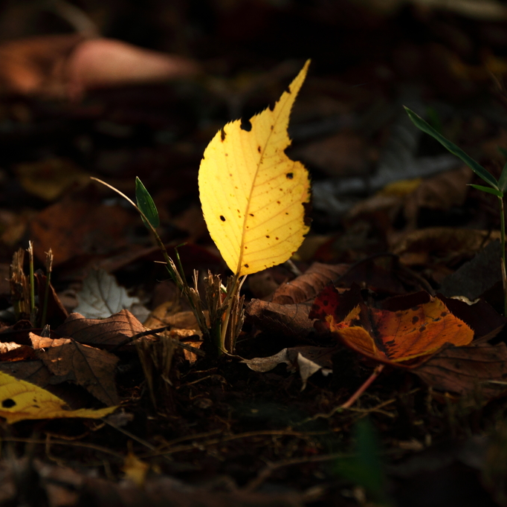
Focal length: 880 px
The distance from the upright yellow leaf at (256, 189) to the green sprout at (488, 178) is 3 inches.
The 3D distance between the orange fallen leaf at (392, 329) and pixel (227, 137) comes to 4 inches.
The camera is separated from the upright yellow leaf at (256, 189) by 12 inches.
